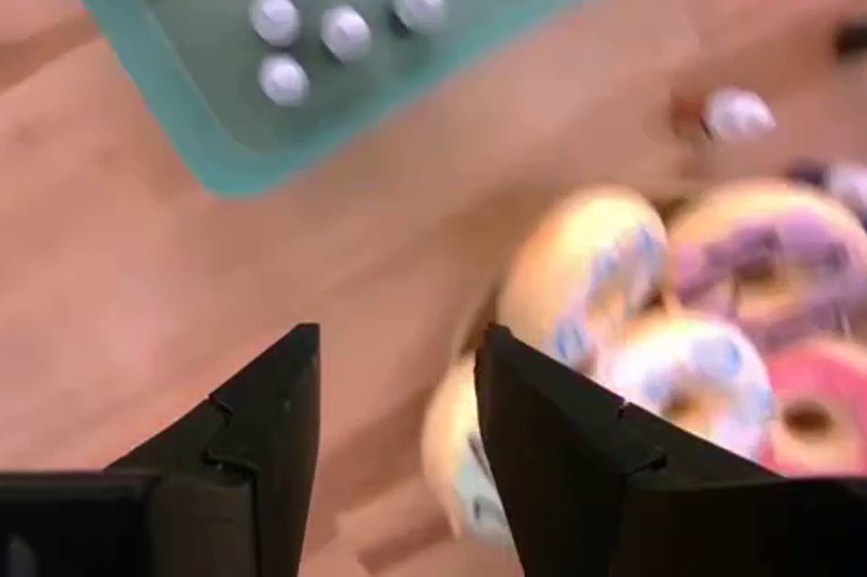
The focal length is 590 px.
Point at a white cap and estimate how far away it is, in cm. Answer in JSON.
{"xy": [283, 77], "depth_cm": 23.0}
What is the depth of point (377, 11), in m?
0.26
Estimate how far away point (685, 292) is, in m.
0.26
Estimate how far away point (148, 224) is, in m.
0.28
